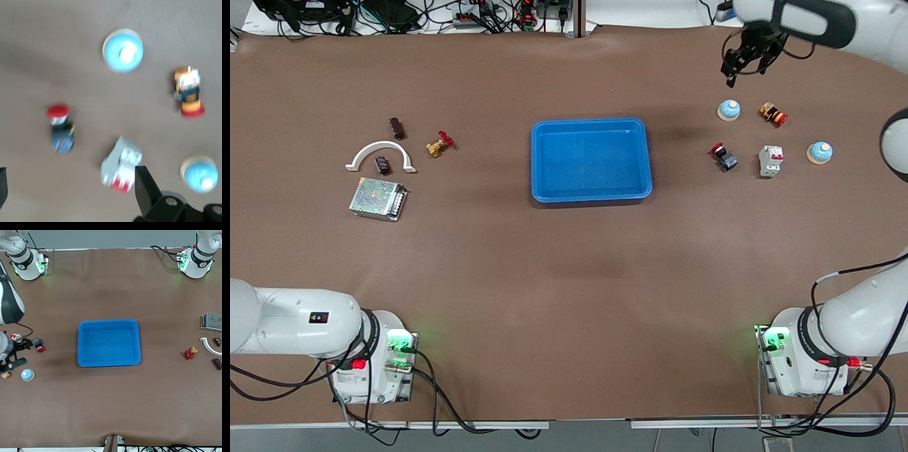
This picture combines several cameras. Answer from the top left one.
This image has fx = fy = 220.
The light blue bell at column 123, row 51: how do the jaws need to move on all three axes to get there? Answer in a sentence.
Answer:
Expressed in the hand's own frame, the displacement to the light blue bell at column 123, row 51 is 0.068 m to the right, 0.099 m up and 0.161 m forward.
